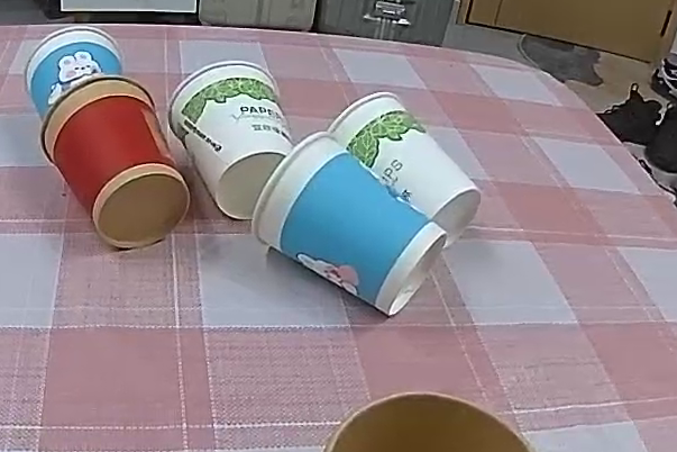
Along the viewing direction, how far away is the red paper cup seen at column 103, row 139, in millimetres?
The red paper cup seen at column 103, row 139 sits about 359 millimetres away.

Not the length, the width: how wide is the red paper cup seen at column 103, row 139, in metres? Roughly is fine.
0.06 metres wide.

